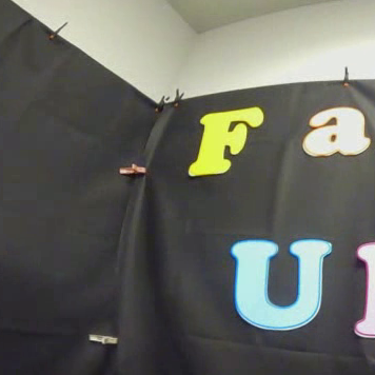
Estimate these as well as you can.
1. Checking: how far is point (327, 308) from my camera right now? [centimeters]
85 centimeters
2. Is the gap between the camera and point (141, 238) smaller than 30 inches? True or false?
false
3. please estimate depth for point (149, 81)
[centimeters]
228 centimeters
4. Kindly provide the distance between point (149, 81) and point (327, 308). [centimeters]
200 centimeters
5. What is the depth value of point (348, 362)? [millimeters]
741 millimeters
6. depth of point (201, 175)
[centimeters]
135 centimeters
